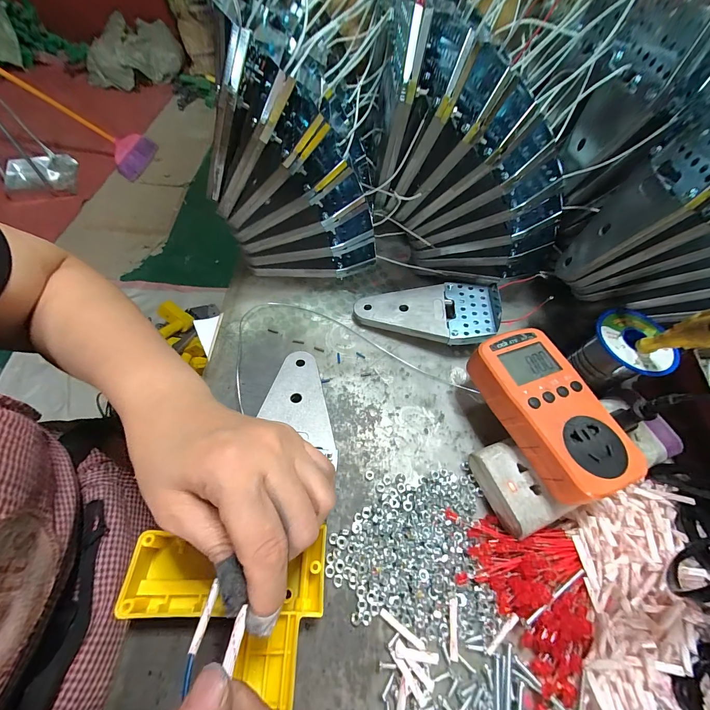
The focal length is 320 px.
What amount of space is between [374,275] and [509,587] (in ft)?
0.993

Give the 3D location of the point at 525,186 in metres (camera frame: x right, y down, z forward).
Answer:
(0.145, -0.143, 0.268)

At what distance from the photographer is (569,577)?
213 millimetres

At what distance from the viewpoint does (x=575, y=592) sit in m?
0.207

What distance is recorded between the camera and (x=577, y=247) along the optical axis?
0.279 metres

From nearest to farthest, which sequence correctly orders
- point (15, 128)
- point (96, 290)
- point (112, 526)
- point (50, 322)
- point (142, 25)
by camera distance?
1. point (50, 322)
2. point (96, 290)
3. point (112, 526)
4. point (15, 128)
5. point (142, 25)

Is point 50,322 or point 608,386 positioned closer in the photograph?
point 50,322

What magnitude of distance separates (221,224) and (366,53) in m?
1.241

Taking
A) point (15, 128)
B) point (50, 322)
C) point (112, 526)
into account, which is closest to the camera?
point (50, 322)

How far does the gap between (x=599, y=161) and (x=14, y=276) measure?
452 millimetres

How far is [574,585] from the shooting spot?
0.689 ft

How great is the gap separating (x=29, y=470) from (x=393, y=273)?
1.141 ft

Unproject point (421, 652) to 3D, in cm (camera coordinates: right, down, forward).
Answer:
(4.2, 18.5, 19.7)

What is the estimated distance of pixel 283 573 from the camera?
0.136 m

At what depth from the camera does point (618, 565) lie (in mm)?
215

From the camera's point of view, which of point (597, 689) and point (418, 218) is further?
point (418, 218)

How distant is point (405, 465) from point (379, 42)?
1.343 ft

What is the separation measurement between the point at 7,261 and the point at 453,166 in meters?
0.332

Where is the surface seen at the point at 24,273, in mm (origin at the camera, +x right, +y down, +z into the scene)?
(-237, -58, 226)

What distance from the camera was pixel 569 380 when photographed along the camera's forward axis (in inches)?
9.45

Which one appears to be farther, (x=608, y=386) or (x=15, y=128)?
(x=15, y=128)

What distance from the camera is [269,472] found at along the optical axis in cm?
15.0

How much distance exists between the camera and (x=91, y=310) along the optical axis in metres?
0.236
